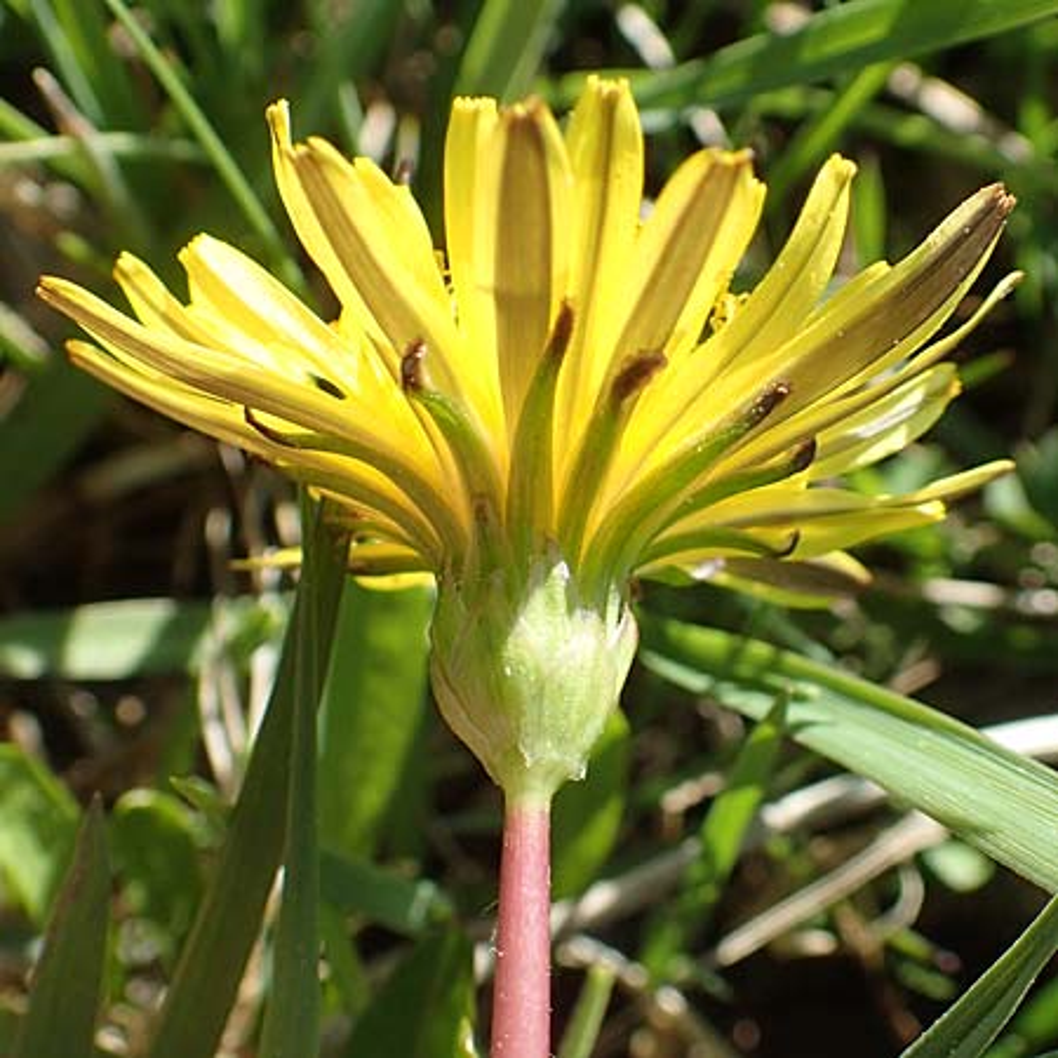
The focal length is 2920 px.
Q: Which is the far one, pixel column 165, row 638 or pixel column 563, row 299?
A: Pixel column 165, row 638
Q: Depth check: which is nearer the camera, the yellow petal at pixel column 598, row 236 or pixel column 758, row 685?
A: The yellow petal at pixel column 598, row 236
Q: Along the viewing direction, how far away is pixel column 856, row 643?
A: ~0.150 metres
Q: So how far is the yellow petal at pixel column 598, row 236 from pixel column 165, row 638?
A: ~0.051 metres
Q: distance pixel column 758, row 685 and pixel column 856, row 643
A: ~0.021 metres
